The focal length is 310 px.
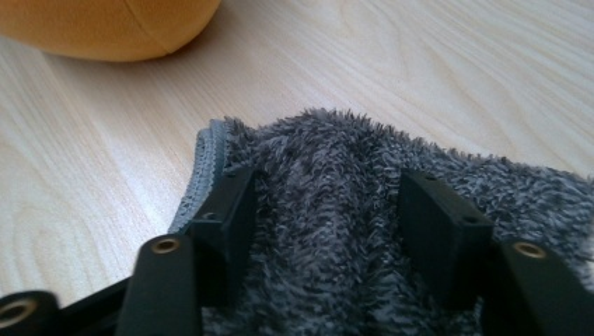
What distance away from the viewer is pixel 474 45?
0.488ft

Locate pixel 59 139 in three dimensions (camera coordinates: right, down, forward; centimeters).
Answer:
(-10.0, -1.3, 12.8)

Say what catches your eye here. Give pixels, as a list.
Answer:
- stitched hem (202, 168)

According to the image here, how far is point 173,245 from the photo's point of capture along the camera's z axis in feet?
0.20

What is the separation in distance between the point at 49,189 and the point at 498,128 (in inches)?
7.26

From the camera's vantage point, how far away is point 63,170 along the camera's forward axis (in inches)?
4.80

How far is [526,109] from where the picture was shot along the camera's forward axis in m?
0.13

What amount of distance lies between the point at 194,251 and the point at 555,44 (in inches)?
7.43

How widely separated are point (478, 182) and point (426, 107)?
2.07 inches

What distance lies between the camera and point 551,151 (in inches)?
4.85

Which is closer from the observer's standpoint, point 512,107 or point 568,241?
point 568,241

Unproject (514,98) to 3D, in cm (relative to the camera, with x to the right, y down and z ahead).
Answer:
(9.8, -3.1, 13.5)

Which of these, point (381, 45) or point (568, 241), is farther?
point (381, 45)

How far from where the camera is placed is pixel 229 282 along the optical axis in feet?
0.21

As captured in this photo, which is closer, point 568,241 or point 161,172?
point 568,241

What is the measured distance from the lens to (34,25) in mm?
107

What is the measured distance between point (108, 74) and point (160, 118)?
39mm

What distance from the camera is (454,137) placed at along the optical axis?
0.415 ft
